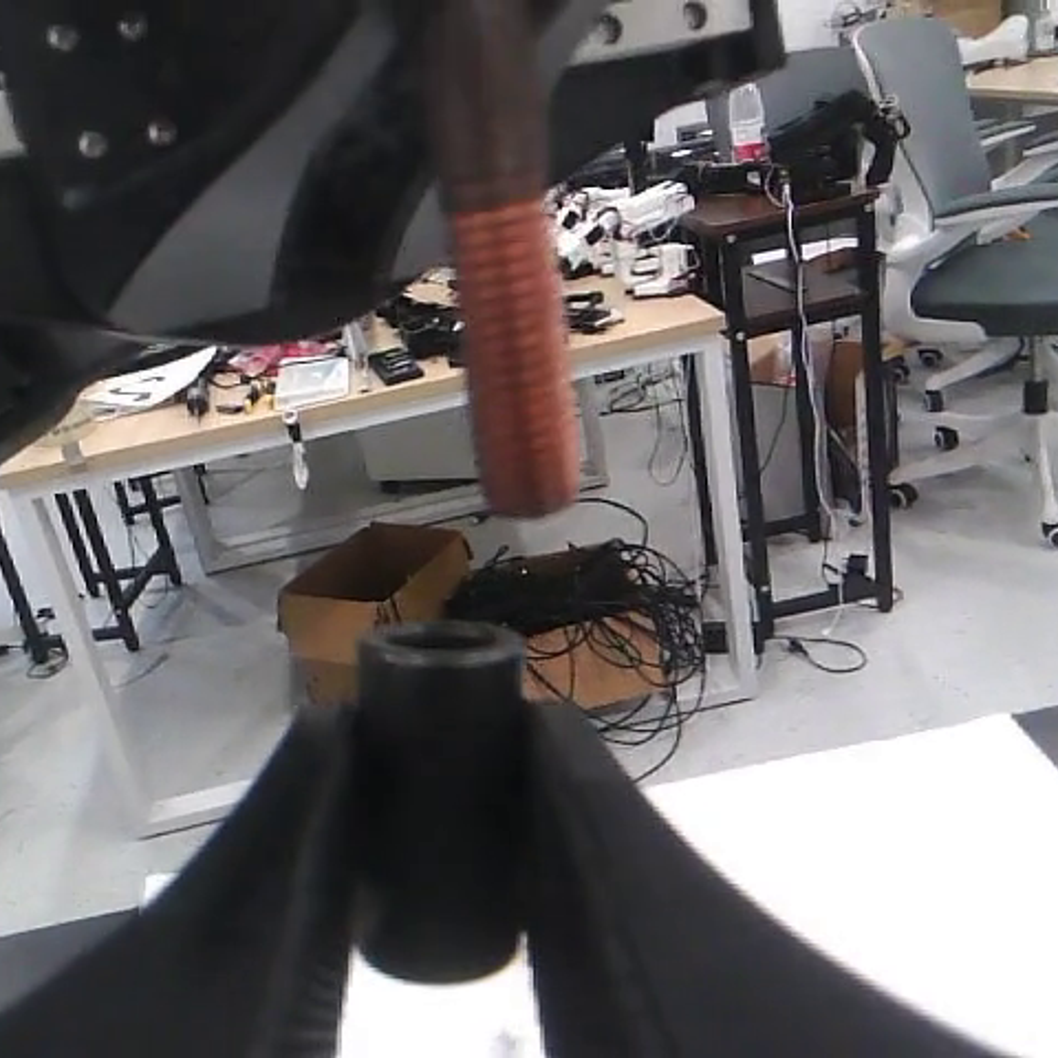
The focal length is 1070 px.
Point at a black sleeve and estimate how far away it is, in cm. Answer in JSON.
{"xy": [441, 792], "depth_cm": 10.6}
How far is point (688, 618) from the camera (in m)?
2.108
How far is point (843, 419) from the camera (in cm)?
249.2
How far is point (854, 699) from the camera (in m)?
1.927
